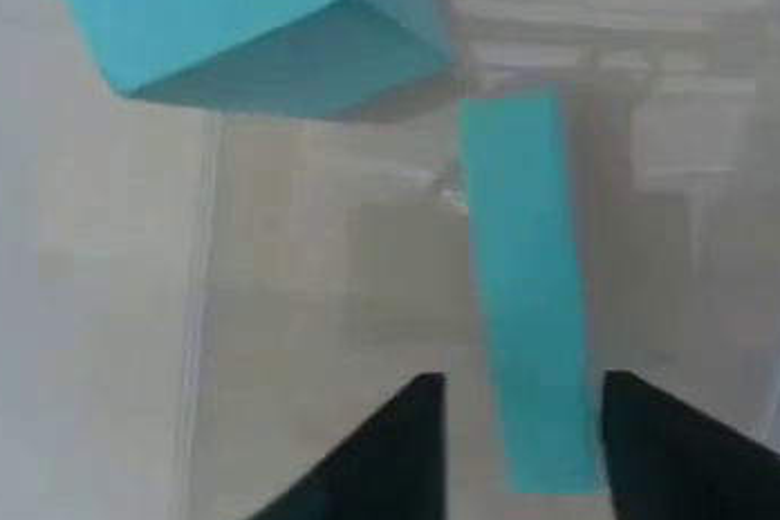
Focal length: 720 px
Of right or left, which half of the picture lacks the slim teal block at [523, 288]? Left
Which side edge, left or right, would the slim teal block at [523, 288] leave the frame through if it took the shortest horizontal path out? Right
